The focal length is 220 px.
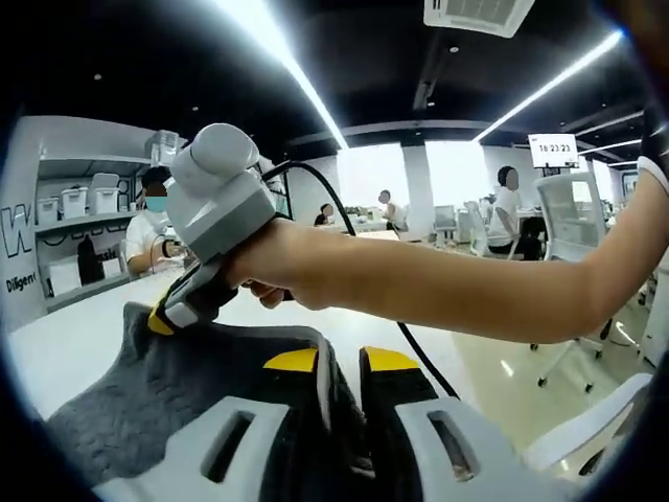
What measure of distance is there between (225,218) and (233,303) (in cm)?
34.4

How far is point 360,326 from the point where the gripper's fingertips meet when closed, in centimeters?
16.2

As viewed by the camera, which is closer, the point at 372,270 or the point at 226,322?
the point at 372,270

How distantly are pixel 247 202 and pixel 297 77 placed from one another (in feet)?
9.068

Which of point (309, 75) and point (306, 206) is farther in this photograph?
point (306, 206)

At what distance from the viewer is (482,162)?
4.569 meters

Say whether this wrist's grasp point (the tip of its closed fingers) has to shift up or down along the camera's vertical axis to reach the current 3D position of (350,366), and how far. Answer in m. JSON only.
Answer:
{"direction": "down", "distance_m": 0.064}

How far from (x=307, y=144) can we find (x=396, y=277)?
5532 mm

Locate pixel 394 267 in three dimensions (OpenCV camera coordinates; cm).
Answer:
(3.0, 0.9, 11.6)

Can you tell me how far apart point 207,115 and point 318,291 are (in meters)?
3.635

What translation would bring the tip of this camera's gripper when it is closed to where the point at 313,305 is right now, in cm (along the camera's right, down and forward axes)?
(-1.3, -1.6, 1.2)

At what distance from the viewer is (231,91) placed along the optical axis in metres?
2.136

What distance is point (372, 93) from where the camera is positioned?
125.17 inches

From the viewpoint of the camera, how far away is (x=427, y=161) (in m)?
4.969

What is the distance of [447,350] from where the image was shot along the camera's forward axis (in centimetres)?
18.7

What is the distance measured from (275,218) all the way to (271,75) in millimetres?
3065

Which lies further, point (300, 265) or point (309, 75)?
point (309, 75)

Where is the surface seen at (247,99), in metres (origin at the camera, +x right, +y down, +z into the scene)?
(-1.316, -2.172, 2.462)

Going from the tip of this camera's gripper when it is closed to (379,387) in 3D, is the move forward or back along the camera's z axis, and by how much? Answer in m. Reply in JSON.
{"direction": "back", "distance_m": 0.053}

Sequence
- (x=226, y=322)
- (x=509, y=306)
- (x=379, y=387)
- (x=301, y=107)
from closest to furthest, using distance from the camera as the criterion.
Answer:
(x=379, y=387), (x=509, y=306), (x=226, y=322), (x=301, y=107)

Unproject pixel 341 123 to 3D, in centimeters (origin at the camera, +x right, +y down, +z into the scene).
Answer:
(6.3, -273.6, 425.0)

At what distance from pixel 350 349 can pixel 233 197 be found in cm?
19.2

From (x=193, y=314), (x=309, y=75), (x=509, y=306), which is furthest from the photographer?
(x=309, y=75)

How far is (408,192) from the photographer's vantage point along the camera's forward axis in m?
5.145

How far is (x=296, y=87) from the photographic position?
2537 mm

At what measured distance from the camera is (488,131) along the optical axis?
12.541ft

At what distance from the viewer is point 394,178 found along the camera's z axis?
516.3 centimetres
